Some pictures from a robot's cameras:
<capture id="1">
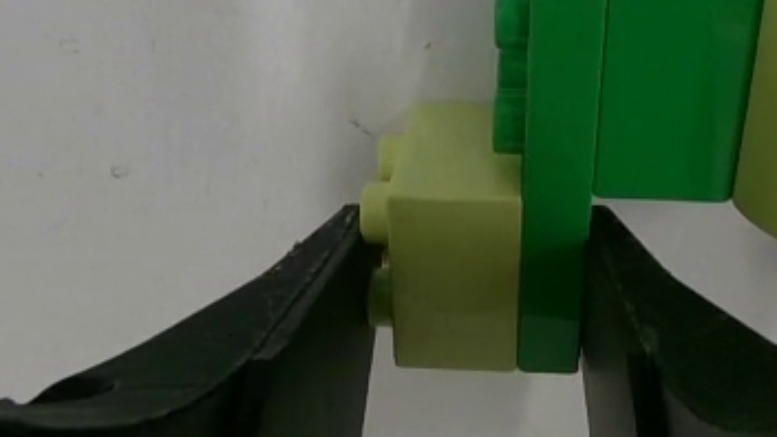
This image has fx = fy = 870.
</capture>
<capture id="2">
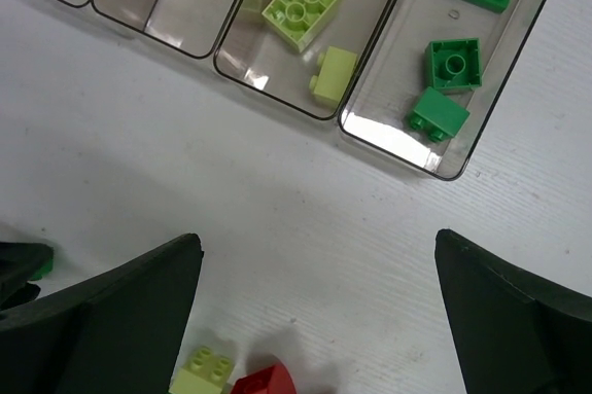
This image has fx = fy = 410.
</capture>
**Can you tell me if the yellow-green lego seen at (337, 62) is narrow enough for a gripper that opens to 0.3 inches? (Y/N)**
N

